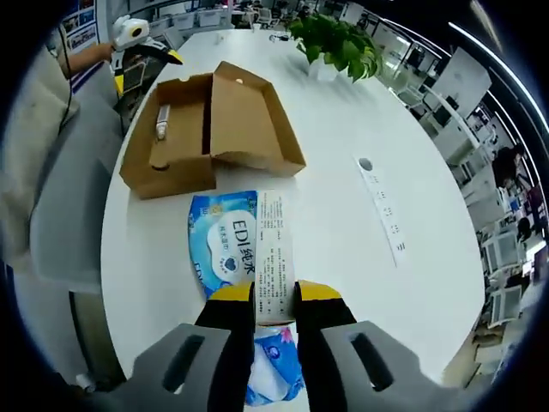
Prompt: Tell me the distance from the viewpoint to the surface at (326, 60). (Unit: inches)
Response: ~17 inches

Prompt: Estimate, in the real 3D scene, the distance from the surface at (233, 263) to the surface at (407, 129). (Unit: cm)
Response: ~79 centimeters

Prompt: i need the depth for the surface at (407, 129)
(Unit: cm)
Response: ~56 centimeters

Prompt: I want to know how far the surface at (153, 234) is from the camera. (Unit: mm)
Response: ~251 millimeters

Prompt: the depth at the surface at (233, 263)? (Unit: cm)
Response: ~22 centimeters

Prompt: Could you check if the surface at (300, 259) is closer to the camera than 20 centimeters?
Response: no

